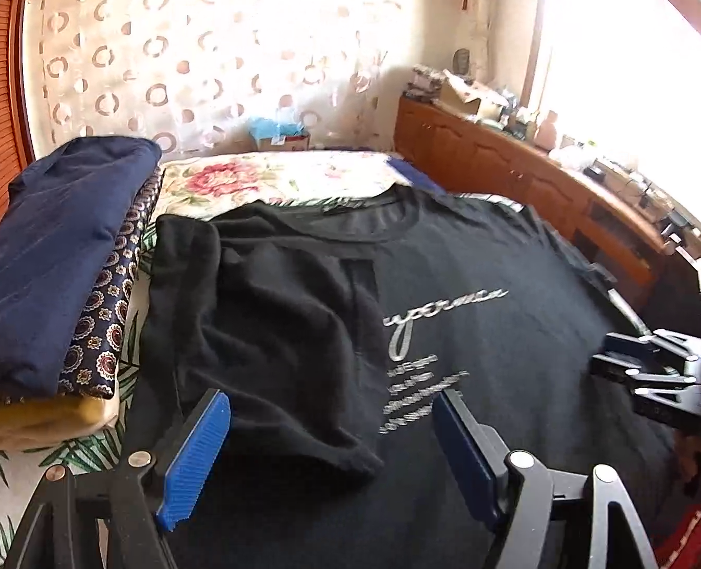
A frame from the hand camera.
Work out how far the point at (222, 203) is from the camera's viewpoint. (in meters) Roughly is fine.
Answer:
0.91 meters
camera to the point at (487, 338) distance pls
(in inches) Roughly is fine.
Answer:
9 inches
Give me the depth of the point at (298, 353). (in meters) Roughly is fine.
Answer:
0.19 meters
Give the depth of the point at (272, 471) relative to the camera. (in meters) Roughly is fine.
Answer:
0.14 meters
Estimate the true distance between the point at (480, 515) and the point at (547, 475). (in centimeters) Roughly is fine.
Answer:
2 centimeters
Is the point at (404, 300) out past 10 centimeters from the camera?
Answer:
Yes
